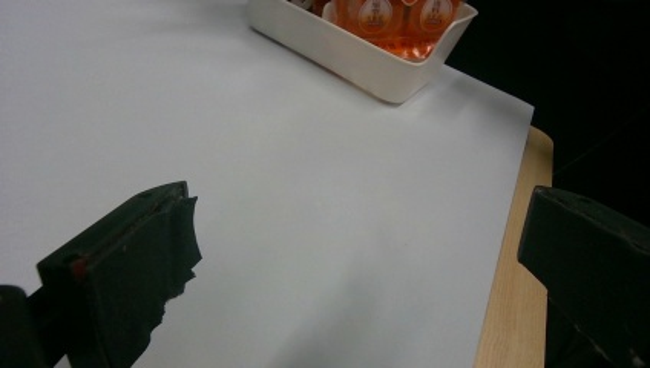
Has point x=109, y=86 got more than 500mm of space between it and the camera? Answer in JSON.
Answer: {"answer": false}
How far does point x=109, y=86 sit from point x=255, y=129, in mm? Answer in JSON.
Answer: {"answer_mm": 113}
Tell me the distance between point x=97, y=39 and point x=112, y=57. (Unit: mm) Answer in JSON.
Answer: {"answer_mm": 34}
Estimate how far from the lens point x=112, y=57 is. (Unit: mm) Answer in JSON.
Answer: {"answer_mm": 277}
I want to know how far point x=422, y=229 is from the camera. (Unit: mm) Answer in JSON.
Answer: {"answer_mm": 230}
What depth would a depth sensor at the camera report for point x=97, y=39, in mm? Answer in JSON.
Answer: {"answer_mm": 291}
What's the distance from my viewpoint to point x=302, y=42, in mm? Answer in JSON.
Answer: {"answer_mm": 358}
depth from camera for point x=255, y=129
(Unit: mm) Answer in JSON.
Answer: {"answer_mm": 259}
